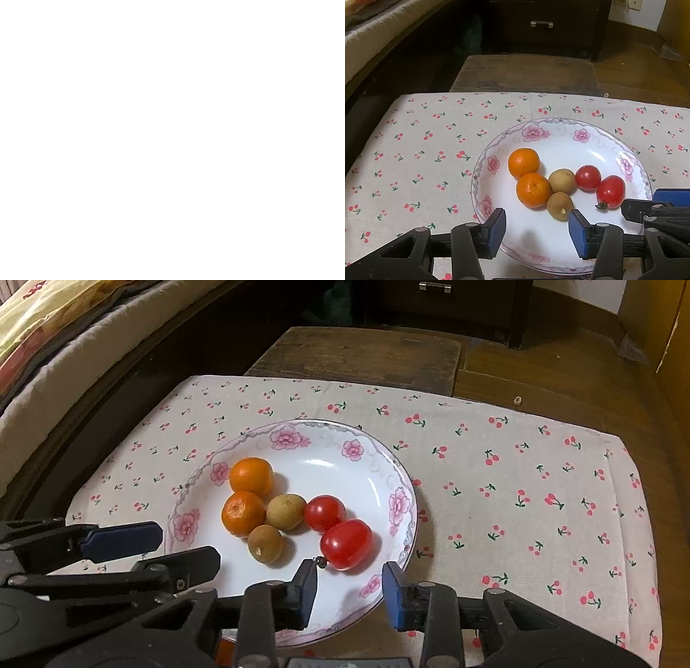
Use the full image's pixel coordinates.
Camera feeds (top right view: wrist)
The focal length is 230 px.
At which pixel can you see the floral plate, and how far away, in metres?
(628, 165), 0.244 metres

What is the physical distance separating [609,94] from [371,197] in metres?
0.845

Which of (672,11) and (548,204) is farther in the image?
(672,11)

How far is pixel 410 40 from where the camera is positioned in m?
0.424

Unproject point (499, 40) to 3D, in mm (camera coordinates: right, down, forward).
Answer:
(-89, -443, 963)

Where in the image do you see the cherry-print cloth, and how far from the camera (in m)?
(415, 150), 0.290 m

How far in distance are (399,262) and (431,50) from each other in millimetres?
575

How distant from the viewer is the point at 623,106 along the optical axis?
34.6 cm

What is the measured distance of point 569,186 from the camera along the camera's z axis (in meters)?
0.225

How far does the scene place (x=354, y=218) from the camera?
0.694ft

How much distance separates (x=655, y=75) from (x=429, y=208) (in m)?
1.159

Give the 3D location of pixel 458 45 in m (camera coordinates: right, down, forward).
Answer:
(-0.212, -0.332, 0.753)

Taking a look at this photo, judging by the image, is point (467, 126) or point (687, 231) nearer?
point (687, 231)

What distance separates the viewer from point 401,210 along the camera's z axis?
0.226 meters

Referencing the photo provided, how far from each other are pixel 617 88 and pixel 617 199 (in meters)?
0.777

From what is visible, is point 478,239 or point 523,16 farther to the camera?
point 523,16

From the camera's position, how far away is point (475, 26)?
0.855 metres

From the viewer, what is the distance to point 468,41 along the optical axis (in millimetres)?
848

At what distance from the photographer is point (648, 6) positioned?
105.5cm
